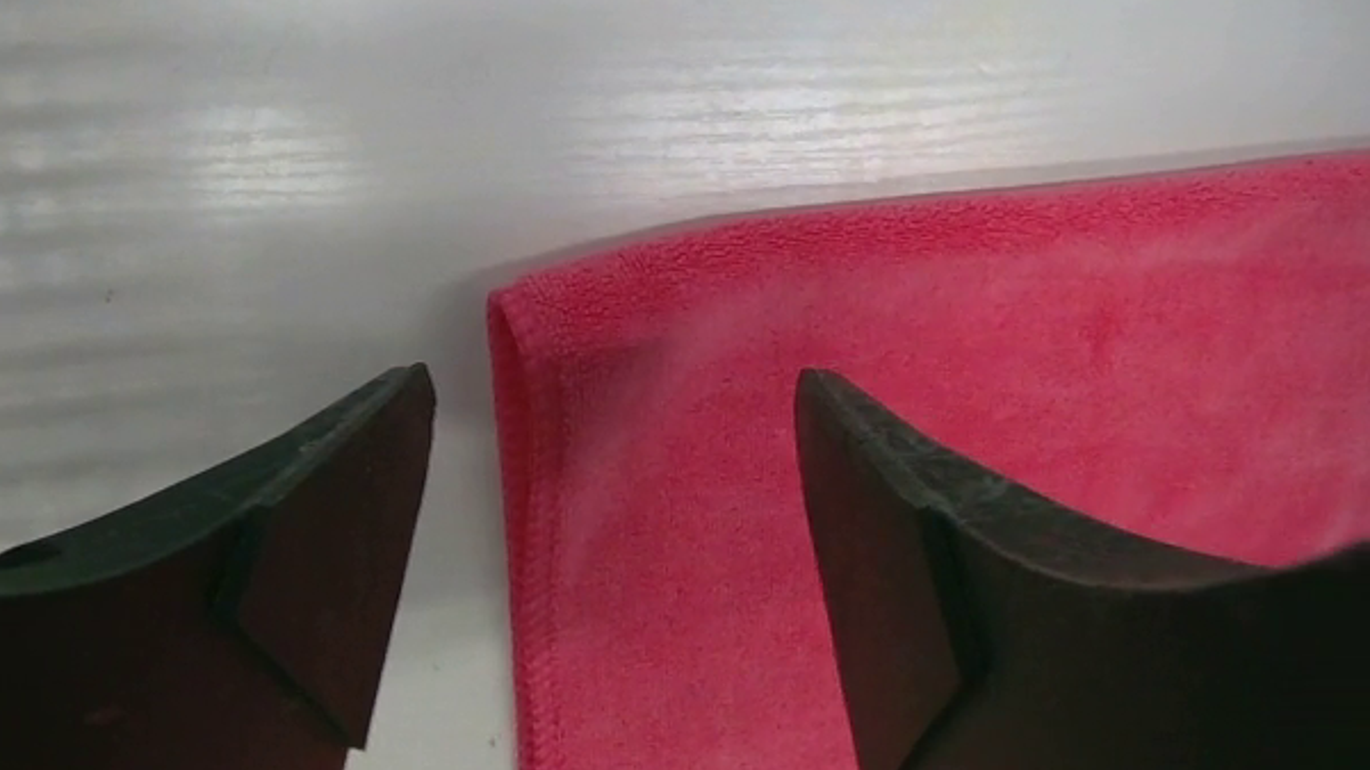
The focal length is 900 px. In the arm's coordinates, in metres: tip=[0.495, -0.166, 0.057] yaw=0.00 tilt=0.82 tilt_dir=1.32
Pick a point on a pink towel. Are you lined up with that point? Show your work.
Pink towel: pixel (1145, 347)
Where the gripper would land if lowered straight down: (577, 350)
Offset right in the image ≈ 0.143 m
Offset up in the image ≈ -0.007 m
Image right, in the arm's axes = (cos(yaw), sin(yaw)) = (cos(0.00), sin(0.00)) = (1.000, 0.000)
Image up, in the arm's axes = (-sin(yaw), cos(yaw)) = (0.000, 1.000)
Move = offset right · image right + offset up · image up = 0.143 · (1.000, 0.000) + (-0.007) · (0.000, 1.000) = (0.143, -0.007) m
Goal = tip + move = (0.495, -0.166) + (0.143, -0.007) = (0.638, -0.173) m
Distance to move = √(0.143² + (-0.007)²) = 0.143 m
Lined up (within 0.02 m)? 0.143 ≥ 0.02, so no
